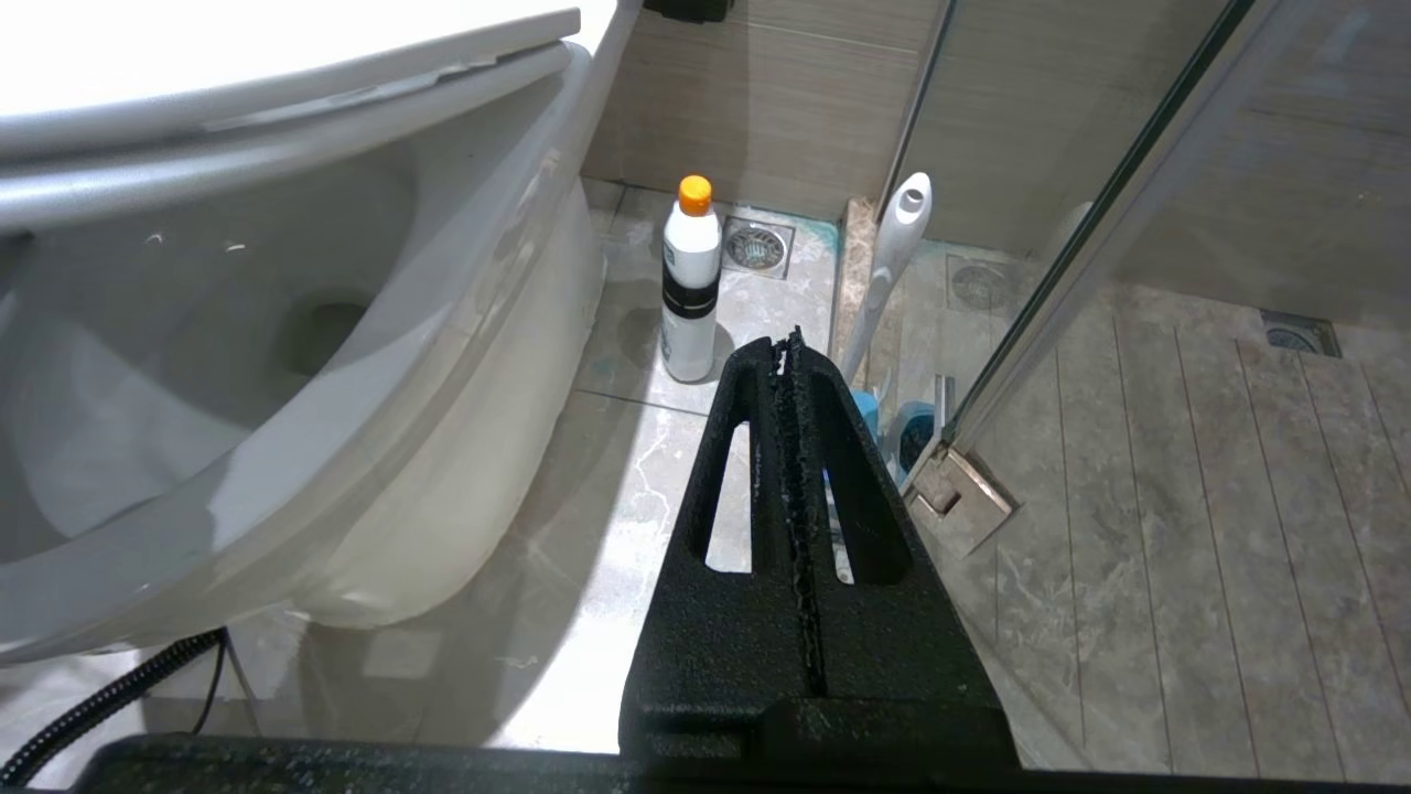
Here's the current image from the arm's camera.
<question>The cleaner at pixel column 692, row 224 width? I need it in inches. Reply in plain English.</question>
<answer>Looks like 2.2 in.</answer>
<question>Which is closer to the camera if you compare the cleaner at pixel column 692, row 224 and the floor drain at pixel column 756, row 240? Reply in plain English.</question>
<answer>Pretty sure it's the cleaner.</answer>
